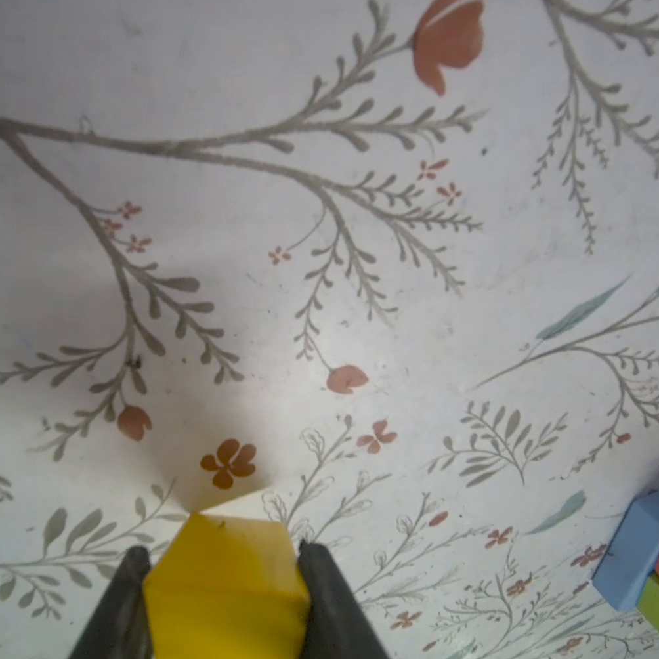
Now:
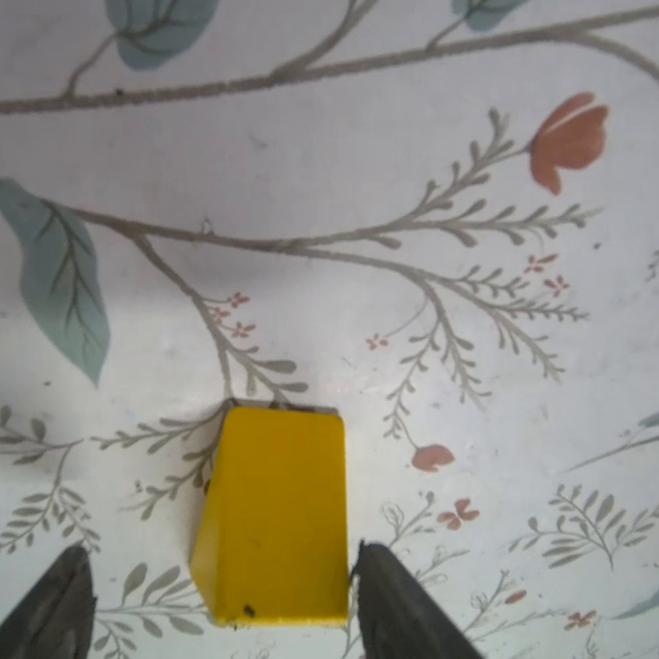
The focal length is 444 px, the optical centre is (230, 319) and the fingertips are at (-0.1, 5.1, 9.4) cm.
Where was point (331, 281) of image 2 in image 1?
[225, 189]
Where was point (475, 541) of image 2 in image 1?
[395, 464]
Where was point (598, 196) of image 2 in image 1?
[481, 98]
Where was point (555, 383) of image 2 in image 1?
[457, 297]
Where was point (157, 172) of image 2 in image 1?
[21, 60]
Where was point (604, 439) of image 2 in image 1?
[507, 353]
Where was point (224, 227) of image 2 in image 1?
[104, 126]
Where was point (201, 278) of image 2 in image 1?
[86, 185]
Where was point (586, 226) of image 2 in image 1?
[472, 129]
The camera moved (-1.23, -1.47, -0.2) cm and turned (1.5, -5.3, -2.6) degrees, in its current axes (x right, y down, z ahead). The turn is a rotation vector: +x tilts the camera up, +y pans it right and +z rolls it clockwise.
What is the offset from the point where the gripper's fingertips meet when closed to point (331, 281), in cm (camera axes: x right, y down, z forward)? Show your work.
Match in image 1: (225, 189)
Lens distortion: small
Without the rotation = (225, 189) rotated by (-1.5, 5.3, 2.6) degrees = (272, 202)
Parallax in y = 202 - 281 = -79 px
Pixels from centre = 202 - 319 = -117 px
Depth = (focal length * move down - pixels from centre * move ahead) / parallax = (444 * (-1.47) - (-117) * (-0.2)) / (-79) = (-652.68 - 23.4) / (-79) = -676.08 / (-79) = 8.6 cm
Right of the camera = (x - centre x) * depth / focal length = (331 - 230) * 8.6 / 444 = 2.0 cm
Down from the camera = (y - centre y) * depth / focal length = (281 - 319) * 8.6 / 444 = -0.7 cm
From the fingertips = (right, down, depth) - fingertips = (2.0, -0.7, 8.6) - (-0.1, 5.1, 9.4) = (2.1, -5.8, -0.8) cm
Between the fingers? no
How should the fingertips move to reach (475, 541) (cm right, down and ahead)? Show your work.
Match in image 1: (395, 464)
Lens distortion: small, but non-square pixels can throw off triangulation
Estimated depth: about 13.7 cm
Right of the camera: about 7.7 cm
Down from the camera: about 6.4 cm
From the fingertips = (right, down, depth) - fingertips = (7.7, 6.4, 13.7) - (-0.1, 5.1, 9.4) = (7.8, 1.3, 4.3) cm
Between the fingers? no
